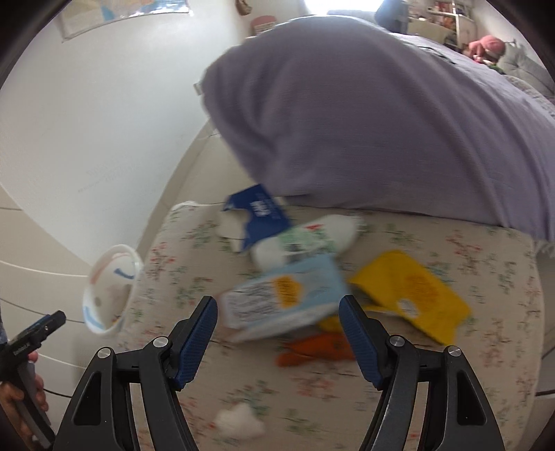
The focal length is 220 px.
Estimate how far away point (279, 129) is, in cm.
22.8
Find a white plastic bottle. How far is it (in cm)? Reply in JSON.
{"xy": [332, 233], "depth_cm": 21.1}
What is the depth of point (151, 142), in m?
0.718
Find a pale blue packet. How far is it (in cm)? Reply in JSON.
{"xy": [293, 296], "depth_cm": 18.0}
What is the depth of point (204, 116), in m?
1.088
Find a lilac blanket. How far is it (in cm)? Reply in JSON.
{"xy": [334, 111], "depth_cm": 17.8}
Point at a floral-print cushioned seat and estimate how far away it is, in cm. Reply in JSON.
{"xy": [316, 404], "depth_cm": 15.2}
